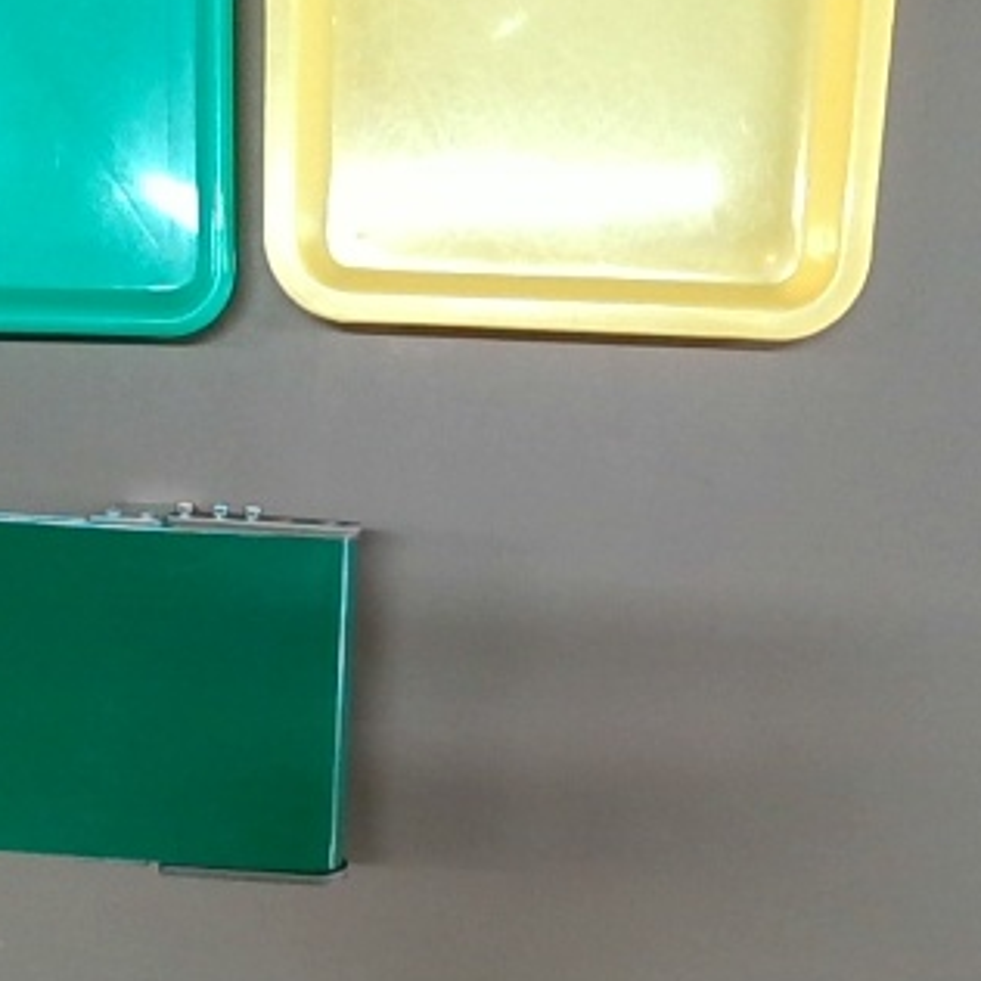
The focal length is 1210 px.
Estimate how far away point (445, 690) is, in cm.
58.6
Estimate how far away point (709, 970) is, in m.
0.609
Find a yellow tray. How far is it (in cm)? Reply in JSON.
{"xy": [575, 82], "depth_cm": 53.6}
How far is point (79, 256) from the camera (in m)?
0.553
